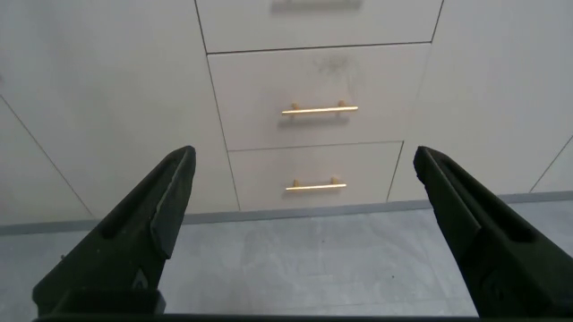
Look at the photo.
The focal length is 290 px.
camera depth of the surface at 41,166 ... 702 mm.
camera depth of the surface at 369,117 ... 673 mm.
camera depth of the surface at 548,15 ... 545 mm.
